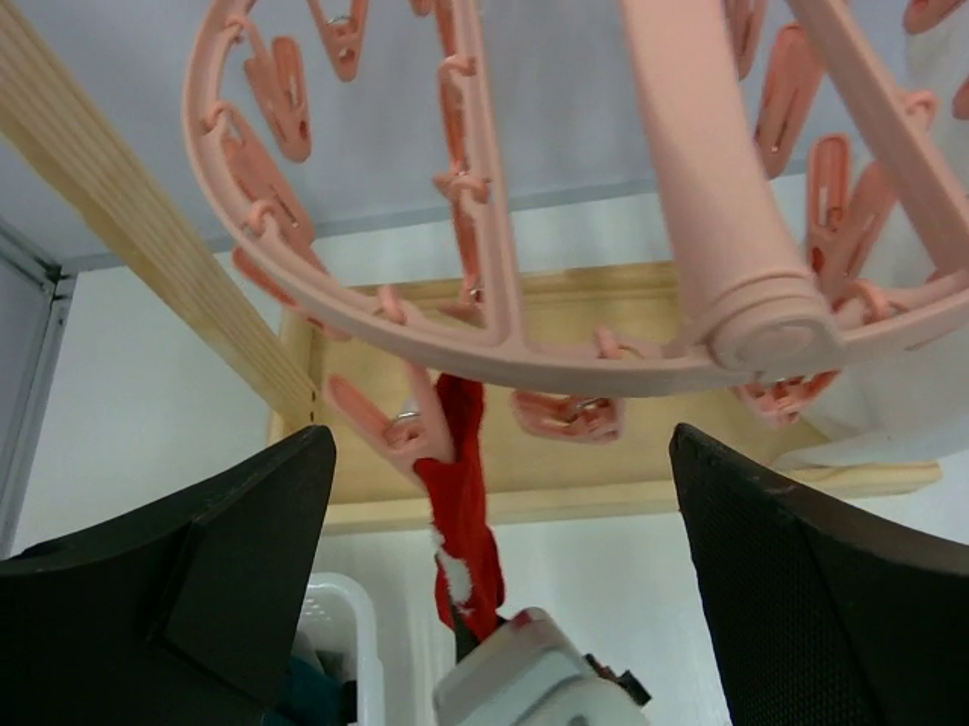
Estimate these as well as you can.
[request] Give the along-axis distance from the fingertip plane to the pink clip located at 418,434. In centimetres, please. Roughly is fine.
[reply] Approx. 2 centimetres
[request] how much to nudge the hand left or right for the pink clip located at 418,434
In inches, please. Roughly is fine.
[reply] Left 1 inch
